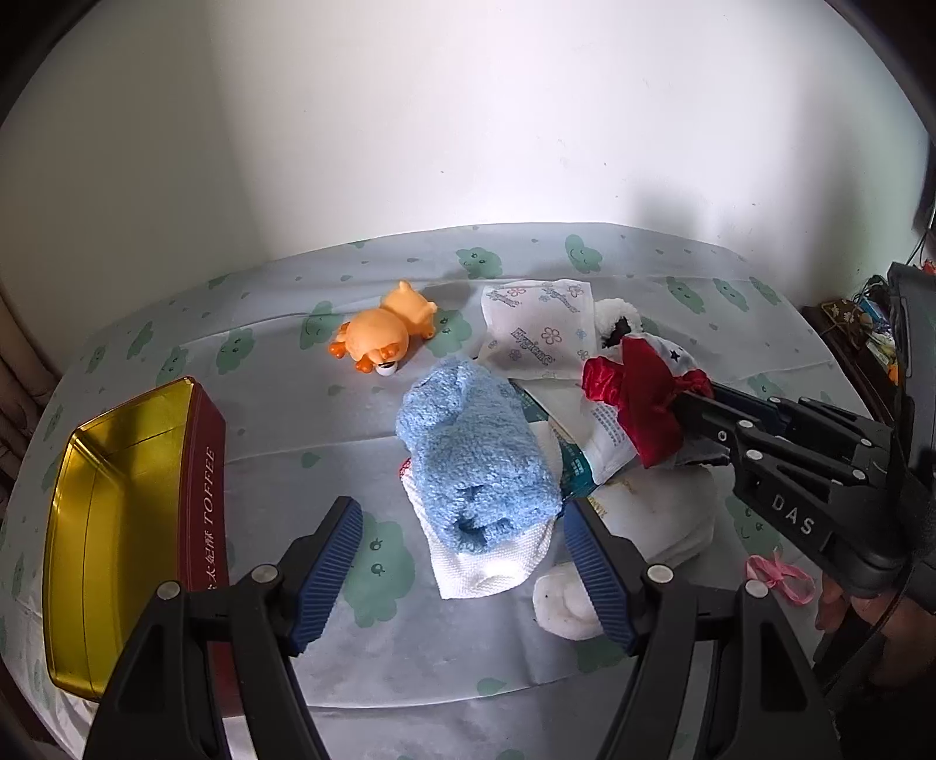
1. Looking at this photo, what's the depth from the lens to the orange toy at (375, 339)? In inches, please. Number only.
9.8
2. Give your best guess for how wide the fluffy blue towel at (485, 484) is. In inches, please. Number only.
2.2
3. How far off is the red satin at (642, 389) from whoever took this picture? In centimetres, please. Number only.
16.7
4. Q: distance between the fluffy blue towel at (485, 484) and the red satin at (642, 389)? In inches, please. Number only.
3.7
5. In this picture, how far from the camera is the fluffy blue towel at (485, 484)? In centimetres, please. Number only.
14.3
